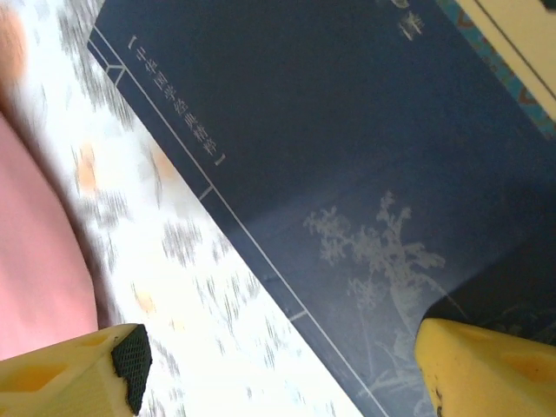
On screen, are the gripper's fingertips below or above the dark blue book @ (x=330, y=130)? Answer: below
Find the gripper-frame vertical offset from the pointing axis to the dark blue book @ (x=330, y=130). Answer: up by 2 inches
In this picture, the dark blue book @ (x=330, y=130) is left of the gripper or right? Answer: right
